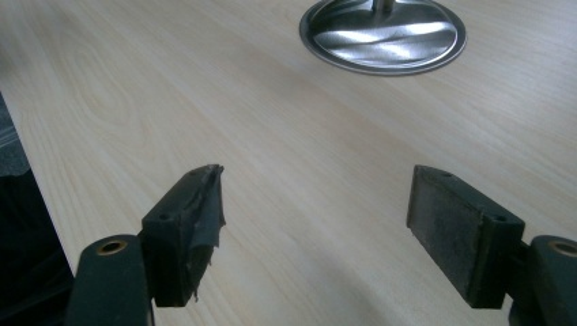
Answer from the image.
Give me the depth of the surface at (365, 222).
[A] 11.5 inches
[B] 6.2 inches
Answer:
B
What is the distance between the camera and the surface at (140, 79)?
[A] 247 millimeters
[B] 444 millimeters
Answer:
A
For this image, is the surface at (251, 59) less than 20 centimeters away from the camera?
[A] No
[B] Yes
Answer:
A
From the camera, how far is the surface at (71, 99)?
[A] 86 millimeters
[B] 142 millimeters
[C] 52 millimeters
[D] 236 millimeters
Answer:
D
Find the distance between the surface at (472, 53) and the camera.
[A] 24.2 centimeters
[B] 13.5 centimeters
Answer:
A
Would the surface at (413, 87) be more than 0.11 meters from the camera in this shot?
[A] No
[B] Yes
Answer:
B
